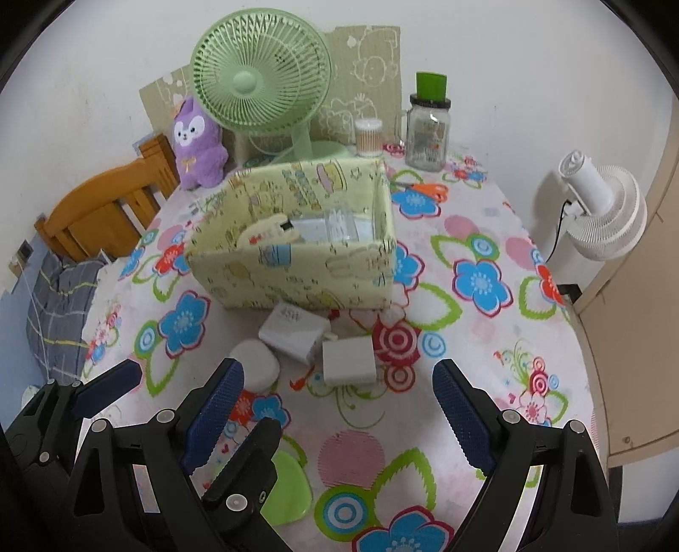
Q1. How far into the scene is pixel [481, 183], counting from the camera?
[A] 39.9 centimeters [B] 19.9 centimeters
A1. [A] 39.9 centimeters

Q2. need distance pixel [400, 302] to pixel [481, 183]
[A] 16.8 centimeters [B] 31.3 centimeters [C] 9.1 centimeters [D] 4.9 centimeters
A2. [B] 31.3 centimeters

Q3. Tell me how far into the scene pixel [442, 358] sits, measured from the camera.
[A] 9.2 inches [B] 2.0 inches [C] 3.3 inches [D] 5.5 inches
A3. [A] 9.2 inches

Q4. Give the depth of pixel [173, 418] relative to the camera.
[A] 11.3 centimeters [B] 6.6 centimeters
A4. [B] 6.6 centimeters

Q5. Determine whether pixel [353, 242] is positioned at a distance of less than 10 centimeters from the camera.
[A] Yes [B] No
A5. [B] No

